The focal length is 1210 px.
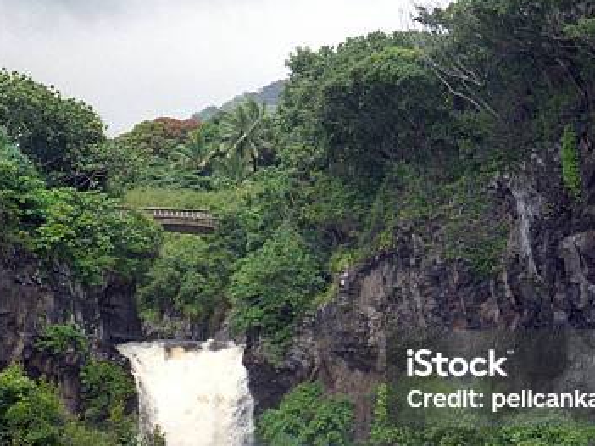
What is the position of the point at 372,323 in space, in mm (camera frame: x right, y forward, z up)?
(2176, 35145, -2918)

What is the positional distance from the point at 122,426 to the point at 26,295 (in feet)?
17.4

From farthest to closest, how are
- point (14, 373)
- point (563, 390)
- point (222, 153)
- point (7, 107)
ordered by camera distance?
1. point (222, 153)
2. point (7, 107)
3. point (563, 390)
4. point (14, 373)

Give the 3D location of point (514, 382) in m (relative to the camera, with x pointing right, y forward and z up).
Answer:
(6.16, 34.13, -4.52)

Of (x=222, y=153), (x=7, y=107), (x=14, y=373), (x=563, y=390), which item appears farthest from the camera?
(x=222, y=153)

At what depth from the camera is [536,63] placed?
3190 cm

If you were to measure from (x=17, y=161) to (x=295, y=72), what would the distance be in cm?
1353

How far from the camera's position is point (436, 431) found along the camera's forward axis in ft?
108

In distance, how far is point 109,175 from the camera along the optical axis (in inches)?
1676

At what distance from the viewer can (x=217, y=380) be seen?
37.0 meters

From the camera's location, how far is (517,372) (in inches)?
1347

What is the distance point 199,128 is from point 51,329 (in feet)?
106

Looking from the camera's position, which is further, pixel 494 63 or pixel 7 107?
pixel 7 107

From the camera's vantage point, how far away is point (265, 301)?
36.9 meters

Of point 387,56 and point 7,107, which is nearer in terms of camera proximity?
point 387,56

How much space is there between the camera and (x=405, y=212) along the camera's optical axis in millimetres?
35232

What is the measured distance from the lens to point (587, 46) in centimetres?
2951

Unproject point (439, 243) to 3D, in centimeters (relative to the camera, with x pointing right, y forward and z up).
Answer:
(406, 3439, -58)

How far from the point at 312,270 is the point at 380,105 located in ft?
18.6

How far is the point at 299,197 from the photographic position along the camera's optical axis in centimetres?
3918

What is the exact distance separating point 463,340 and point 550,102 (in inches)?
279

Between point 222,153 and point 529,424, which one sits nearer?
point 529,424

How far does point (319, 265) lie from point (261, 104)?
25.7 m
